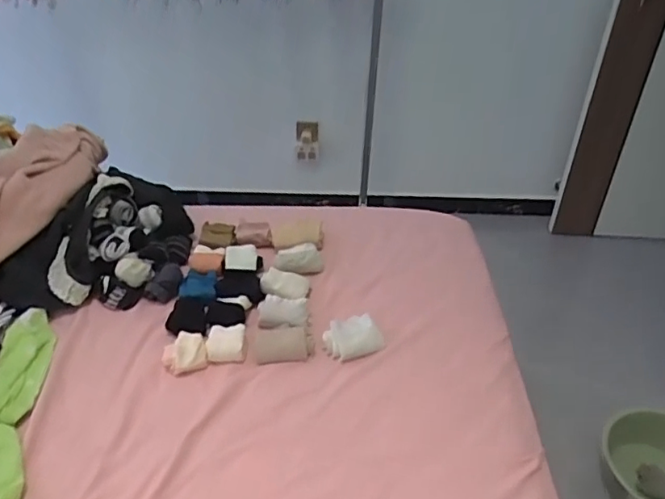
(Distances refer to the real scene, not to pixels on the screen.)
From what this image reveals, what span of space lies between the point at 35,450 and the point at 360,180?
209.7 centimetres

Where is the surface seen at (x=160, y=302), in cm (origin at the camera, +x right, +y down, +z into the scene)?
(-34.6, 10.6, 110.8)

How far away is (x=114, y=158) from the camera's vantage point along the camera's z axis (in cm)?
260.6

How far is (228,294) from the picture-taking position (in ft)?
3.565

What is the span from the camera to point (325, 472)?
84.8cm

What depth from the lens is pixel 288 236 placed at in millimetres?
1237

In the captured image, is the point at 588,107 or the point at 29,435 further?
the point at 588,107

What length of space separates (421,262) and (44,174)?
32.14 inches

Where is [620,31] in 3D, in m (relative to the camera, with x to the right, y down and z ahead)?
(0.890, -0.676, 1.752)

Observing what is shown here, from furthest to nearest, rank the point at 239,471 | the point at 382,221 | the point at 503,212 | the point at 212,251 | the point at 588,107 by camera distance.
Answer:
the point at 503,212
the point at 588,107
the point at 382,221
the point at 212,251
the point at 239,471

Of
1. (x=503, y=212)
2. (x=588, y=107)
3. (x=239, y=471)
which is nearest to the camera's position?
(x=239, y=471)

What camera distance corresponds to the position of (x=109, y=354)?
102.0 centimetres

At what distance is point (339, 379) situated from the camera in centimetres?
97.4

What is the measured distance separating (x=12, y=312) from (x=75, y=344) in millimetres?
160

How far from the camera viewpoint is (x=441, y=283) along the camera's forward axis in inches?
45.44

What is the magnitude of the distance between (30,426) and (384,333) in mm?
611

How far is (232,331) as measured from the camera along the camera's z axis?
1010mm

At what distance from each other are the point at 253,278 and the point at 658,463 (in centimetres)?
111.2

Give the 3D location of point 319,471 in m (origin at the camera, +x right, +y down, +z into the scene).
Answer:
(-0.020, 0.338, 0.846)

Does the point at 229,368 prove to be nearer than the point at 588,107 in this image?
Yes

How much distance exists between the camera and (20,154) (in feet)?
3.625

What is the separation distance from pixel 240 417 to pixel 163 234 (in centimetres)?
50.4

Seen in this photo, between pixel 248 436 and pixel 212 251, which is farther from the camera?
pixel 212 251
